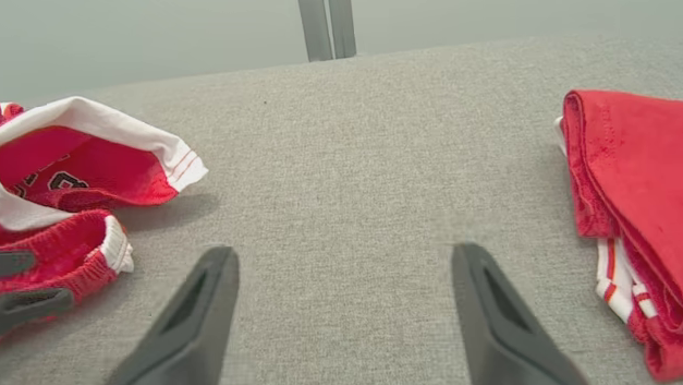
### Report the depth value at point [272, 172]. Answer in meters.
0.360

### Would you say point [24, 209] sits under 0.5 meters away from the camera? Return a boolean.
true

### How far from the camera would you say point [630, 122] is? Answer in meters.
0.297

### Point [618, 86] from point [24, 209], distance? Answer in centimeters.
40.6

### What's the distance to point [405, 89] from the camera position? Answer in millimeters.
439

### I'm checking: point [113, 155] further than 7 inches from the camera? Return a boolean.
true

